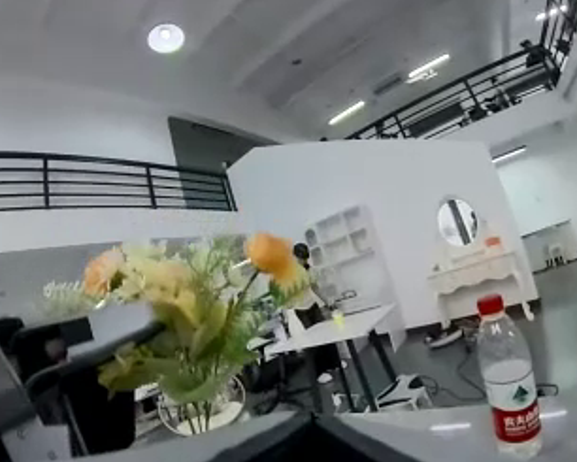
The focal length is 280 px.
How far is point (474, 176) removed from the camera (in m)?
3.03

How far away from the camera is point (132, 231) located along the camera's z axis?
3.76m

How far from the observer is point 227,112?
20.858ft

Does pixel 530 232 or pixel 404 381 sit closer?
pixel 404 381

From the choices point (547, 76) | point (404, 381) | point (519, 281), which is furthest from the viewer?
point (547, 76)

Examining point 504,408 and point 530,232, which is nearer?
point 504,408

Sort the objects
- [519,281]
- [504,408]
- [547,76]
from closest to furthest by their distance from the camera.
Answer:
[504,408]
[519,281]
[547,76]

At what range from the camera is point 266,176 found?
4.78 m

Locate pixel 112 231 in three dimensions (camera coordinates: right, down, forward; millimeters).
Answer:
(-2366, -52, 3567)

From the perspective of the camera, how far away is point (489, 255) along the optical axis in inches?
108.41

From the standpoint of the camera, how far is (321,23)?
18.148 feet

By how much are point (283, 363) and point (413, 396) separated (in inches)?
49.31

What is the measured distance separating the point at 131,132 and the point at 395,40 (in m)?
6.12

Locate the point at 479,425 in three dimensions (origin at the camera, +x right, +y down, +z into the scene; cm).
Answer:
(31.6, 31.4, 34.3)

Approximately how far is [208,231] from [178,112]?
8.508 ft

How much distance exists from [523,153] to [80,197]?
7.29 metres

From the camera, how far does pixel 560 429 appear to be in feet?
0.78

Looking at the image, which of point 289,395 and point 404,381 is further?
point 289,395

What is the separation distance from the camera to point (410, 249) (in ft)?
11.38

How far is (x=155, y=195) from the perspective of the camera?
4551mm

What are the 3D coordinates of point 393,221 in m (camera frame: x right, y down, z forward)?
(1.360, -0.144, 3.591)

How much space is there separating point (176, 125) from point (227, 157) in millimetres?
1335

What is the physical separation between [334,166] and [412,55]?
5.16 meters
